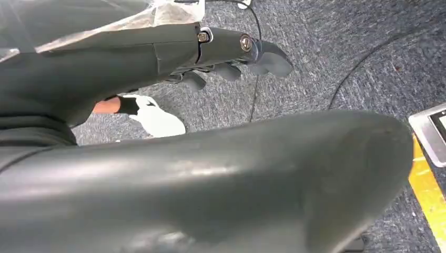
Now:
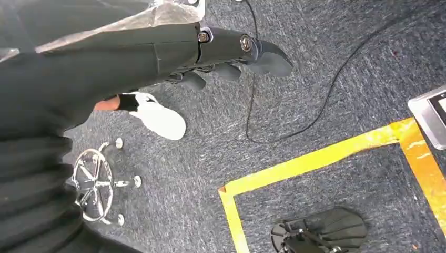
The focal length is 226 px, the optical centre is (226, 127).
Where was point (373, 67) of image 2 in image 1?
[375, 81]
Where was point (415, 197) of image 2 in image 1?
[414, 214]
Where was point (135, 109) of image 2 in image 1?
[135, 113]
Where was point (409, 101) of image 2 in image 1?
[410, 117]
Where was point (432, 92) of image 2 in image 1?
[433, 109]
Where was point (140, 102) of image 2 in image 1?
[141, 106]
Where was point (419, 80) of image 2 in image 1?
[420, 97]
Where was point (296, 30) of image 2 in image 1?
[299, 40]
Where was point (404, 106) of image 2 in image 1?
[405, 122]
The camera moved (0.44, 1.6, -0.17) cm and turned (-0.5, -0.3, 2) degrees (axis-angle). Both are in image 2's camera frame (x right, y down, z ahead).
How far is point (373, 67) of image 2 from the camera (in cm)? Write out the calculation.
Same point in image 1: (375, 81)
Lens distortion: small
Corrected for the turn = (375, 81) rotated by (0.5, 0.3, -2) degrees = (375, 74)
Parallax in y = 74 - 67 = 7 px, too small to triangulate
Depth: about 52.9 cm
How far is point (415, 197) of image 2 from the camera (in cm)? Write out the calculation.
Same point in image 1: (414, 214)
Lens distortion: small
Corrected for the turn = (414, 214) rotated by (0.5, 0.3, -2) degrees = (418, 205)
Parallax in y = 205 - 197 = 8 px, too small to triangulate
Depth: about 47.4 cm
